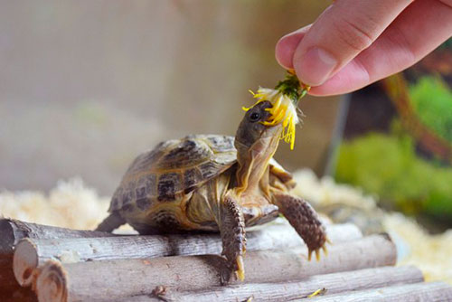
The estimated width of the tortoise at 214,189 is 6 cm.
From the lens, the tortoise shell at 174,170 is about 30 cm away.
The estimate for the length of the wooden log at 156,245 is 13 cm.
